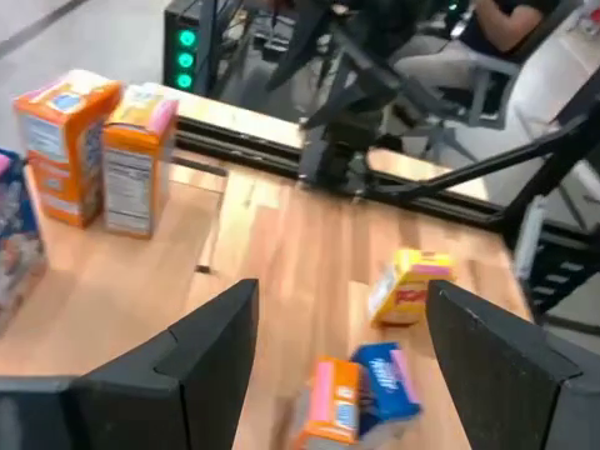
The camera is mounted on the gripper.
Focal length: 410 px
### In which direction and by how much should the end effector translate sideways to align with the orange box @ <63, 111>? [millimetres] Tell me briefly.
Measured left/right from the fingertips, the orange box @ <63, 111> sits 194 millimetres to the left.

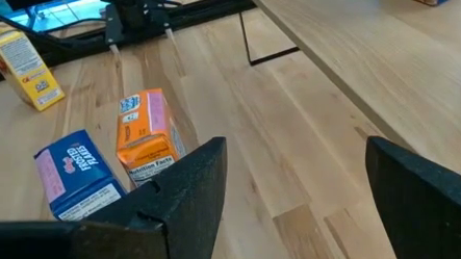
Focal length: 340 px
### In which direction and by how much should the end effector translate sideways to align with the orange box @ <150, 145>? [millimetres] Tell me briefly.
Measured left/right from the fingertips, the orange box @ <150, 145> sits 102 millimetres to the left.

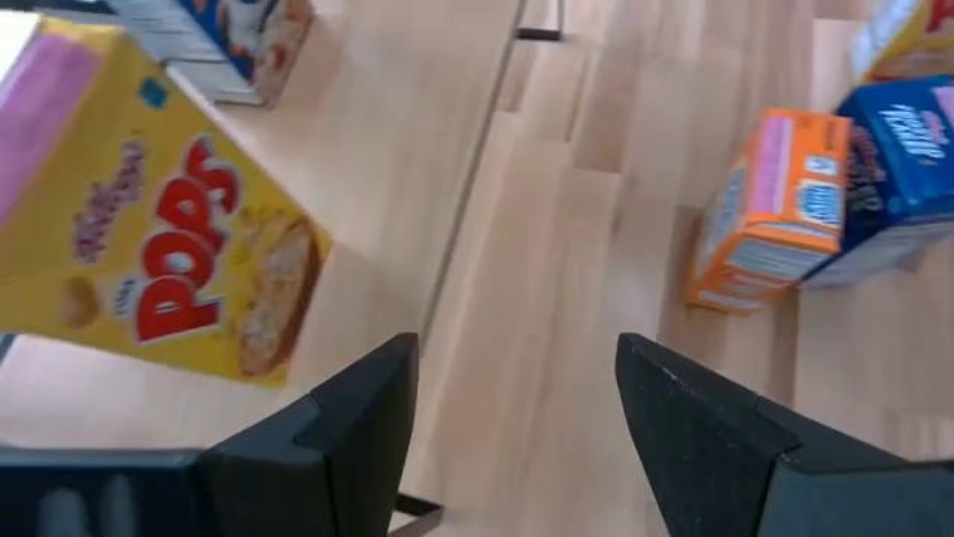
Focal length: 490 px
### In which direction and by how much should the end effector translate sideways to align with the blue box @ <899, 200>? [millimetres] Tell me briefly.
Measured left/right from the fingertips, the blue box @ <899, 200> sits 185 millimetres to the right.

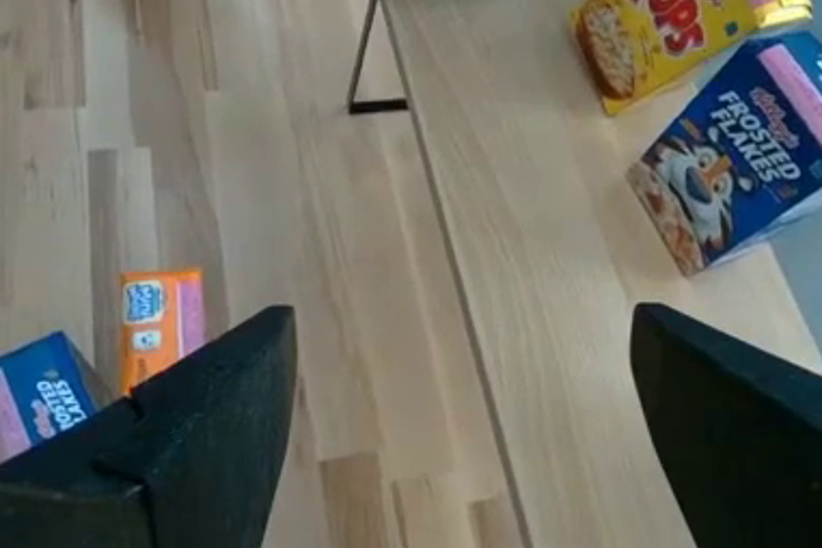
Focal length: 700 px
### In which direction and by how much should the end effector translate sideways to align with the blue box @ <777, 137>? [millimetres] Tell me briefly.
Measured left/right from the fingertips, the blue box @ <777, 137> sits 156 millimetres to the right.

